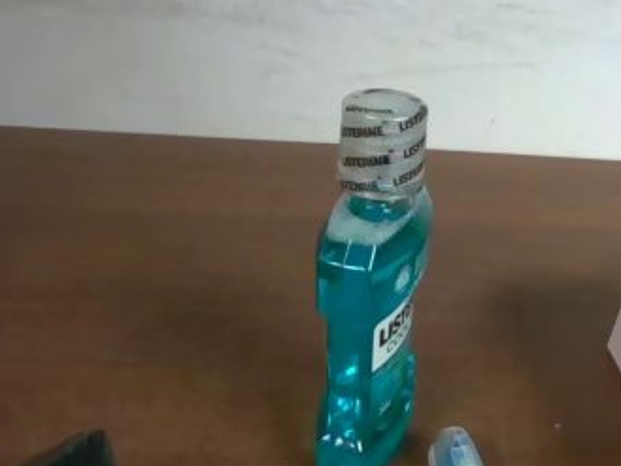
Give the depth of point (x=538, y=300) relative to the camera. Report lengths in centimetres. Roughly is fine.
40
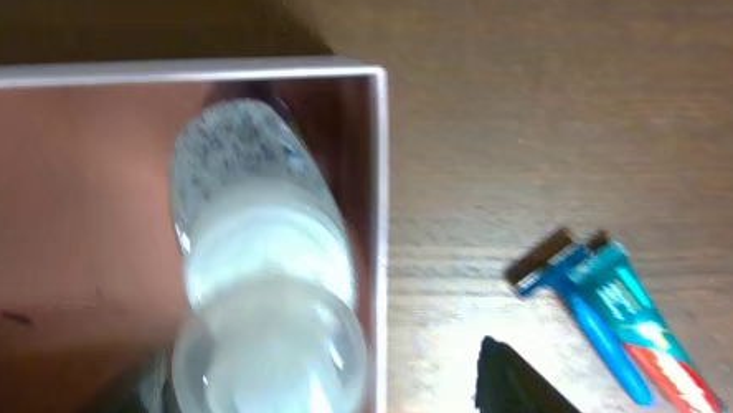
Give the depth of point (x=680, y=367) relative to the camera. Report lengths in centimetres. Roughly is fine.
31
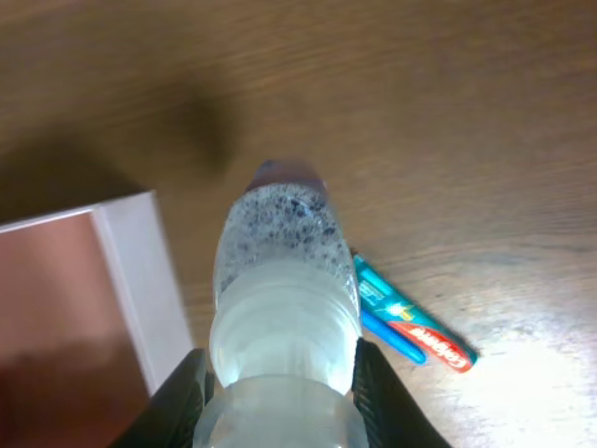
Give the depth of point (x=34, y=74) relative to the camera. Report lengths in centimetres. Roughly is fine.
30
